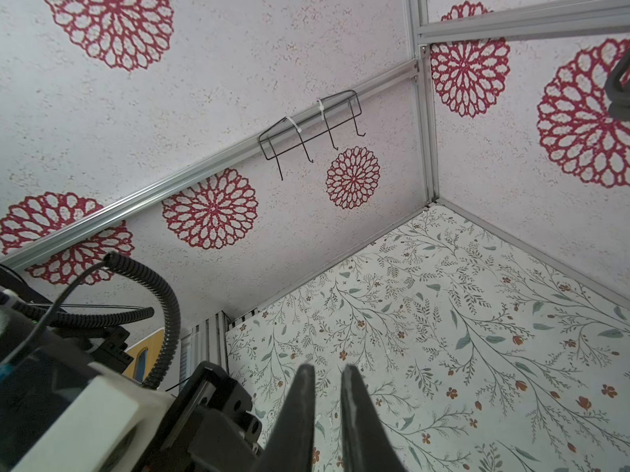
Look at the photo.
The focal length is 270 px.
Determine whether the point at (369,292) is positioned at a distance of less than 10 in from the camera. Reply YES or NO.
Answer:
NO
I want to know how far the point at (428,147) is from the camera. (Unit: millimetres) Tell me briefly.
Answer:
In this image, the depth of the point at (428,147) is roughly 747 mm.
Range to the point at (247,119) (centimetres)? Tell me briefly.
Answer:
The point at (247,119) appears at a camera distance of 57.7 cm.
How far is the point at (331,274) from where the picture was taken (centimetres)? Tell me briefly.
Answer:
The camera is separated from the point at (331,274) by 73.4 cm.
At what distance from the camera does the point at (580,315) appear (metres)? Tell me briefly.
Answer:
The point at (580,315) appears at a camera distance of 0.443 m.
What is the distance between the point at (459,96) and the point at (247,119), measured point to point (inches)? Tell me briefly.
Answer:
The point at (459,96) and the point at (247,119) sit about 19.2 in from each other.
